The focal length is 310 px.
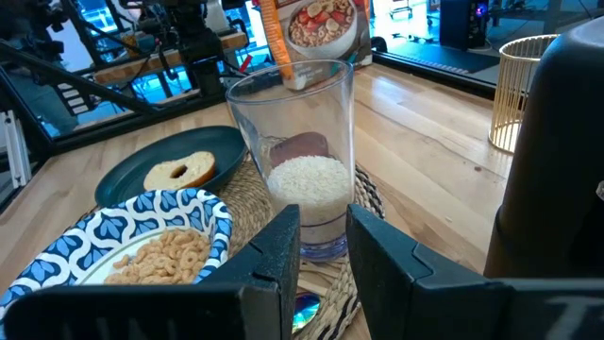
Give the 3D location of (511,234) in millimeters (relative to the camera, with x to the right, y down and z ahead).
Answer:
(113, 35, 161)

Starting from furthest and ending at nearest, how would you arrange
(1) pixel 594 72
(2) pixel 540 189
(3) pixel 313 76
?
(3) pixel 313 76 > (2) pixel 540 189 > (1) pixel 594 72

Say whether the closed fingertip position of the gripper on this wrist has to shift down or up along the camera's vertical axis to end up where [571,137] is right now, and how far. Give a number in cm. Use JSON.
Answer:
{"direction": "up", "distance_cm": 3.1}

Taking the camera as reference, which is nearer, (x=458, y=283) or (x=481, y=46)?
(x=458, y=283)

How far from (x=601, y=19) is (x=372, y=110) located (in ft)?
1.181

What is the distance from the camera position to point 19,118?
1.874 feet

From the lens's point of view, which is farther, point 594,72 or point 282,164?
point 282,164

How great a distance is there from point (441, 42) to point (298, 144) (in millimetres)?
3276

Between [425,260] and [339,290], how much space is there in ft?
0.591

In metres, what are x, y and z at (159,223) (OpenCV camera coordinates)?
(-0.143, 0.056, 0.312)

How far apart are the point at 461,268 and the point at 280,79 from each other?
223 millimetres

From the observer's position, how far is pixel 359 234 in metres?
0.090

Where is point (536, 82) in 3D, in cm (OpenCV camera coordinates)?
(10.1, -3.7, 12.9)

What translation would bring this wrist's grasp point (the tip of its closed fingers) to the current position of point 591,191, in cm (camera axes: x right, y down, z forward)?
(10.1, -1.0, 0.7)

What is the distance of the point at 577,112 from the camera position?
0.372 ft

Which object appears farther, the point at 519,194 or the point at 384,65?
the point at 384,65

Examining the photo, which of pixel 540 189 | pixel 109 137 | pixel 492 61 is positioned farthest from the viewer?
pixel 492 61

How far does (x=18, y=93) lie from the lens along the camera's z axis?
56.5cm

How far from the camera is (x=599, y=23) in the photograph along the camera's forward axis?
0.125 meters

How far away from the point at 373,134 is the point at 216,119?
32.8cm

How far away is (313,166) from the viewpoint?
8.39 inches

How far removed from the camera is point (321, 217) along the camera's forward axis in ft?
0.761

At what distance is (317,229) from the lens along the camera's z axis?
23.9 cm

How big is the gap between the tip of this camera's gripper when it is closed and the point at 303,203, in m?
0.117

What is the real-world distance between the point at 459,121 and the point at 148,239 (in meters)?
0.401

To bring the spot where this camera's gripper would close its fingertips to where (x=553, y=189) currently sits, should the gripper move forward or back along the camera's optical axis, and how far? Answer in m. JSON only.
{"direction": "forward", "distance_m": 0.021}

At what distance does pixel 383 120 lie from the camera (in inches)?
17.85
